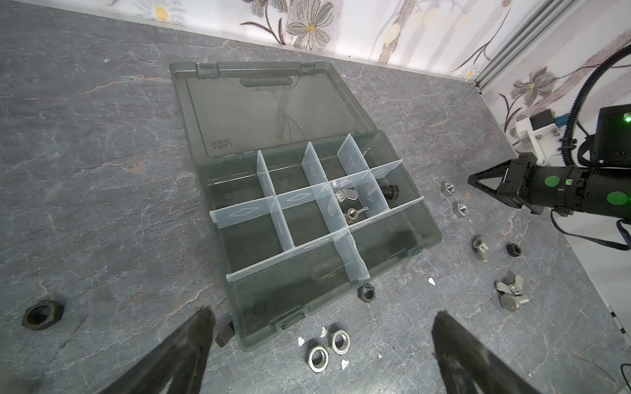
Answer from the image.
As the picture shows it, must the silver nut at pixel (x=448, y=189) be moved right or left so that it lines up with the unmoving gripper?
left
i want the silver nut at pixel (x=448, y=189) where the box lid at pixel (x=253, y=105) is. how far left/right, up/down and forward/back in camera terms? I need it in m. Use signs: + is right and down and forward.
[-0.364, -0.133, -0.056]
